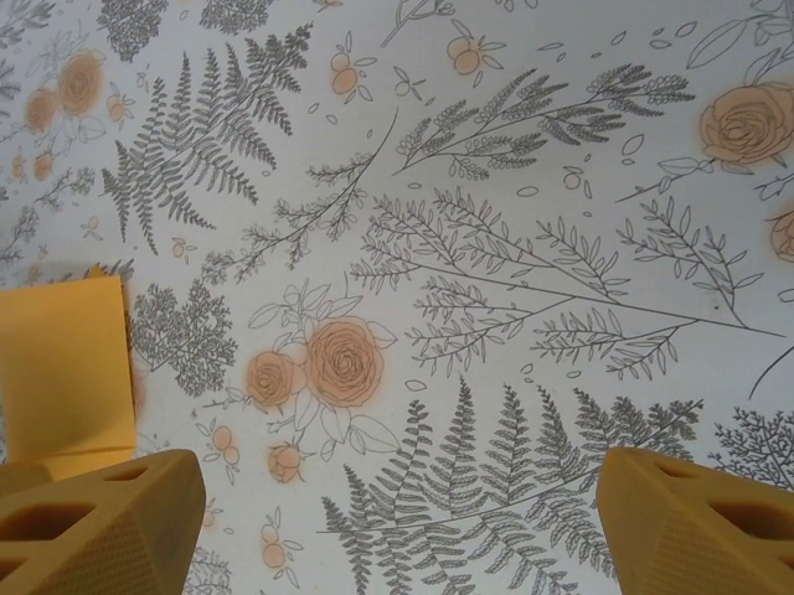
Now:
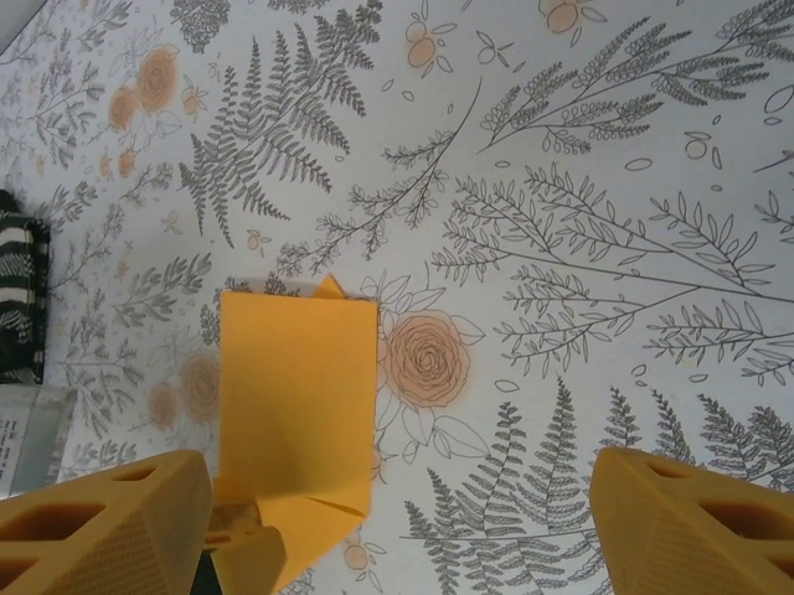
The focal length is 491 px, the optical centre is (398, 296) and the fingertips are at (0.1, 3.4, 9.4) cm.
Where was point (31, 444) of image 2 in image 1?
out of view
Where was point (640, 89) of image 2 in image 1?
[529, 128]
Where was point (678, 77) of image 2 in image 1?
[558, 120]
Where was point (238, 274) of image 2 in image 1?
[162, 281]
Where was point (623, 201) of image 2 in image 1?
[515, 222]
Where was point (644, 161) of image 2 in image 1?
[532, 189]
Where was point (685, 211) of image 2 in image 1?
[563, 232]
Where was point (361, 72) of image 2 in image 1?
[289, 94]
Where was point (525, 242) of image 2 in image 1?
[433, 255]
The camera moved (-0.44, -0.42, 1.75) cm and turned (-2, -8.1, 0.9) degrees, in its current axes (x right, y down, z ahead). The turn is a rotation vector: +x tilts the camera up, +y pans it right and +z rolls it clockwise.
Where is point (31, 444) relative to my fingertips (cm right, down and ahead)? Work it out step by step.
Same point in image 1: out of view, so can't triangulate
Depth ≈ 17.4 cm
Right of the camera ≈ -13.2 cm
Down from the camera ≈ 5.3 cm
From the fingertips = (right, down, depth) - fingertips = (-13.2, 5.3, 17.4) - (0.1, 3.4, 9.4) = (-13.3, 1.9, 8.0) cm
Is that point where the fingertips would close? no
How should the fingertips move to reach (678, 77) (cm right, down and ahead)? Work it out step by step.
Same point in image 1: (558, 120)
Lens distortion: small
With the camera's turn undone = (558, 120) rotated by (2, 8.1, -0.9) degrees = (639, 86)
Shift in x = 639 - 678 = -39 px
Pixels from centre = 639 - 398 = 241 px
Depth = (focal length · move right - pixels from centre · move ahead) / shift = (491 · (-0.44) - 241 · 1.75) / (-39) = (-216.04 - 421.75) / (-39) = -637.79 / (-39) = 16.4 cm
Right of the camera ≈ 9.5 cm
Down from the camera ≈ -7.4 cm
From the fingertips = (right, down, depth) - fingertips = (9.5, -7.4, 16.4) - (0.1, 3.4, 9.4) = (9.4, -10.8, 7.0) cm
Is that point where the fingertips would close? no
